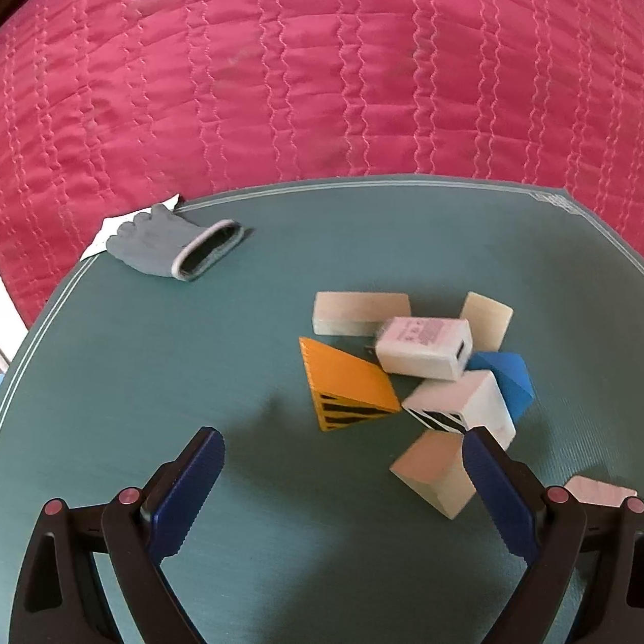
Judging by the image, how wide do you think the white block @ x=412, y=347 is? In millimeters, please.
31
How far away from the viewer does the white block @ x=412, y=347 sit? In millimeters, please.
152
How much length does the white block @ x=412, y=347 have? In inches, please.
2.0
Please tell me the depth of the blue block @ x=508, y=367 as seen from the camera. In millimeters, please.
138
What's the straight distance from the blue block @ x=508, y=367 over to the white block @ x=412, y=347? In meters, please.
0.050
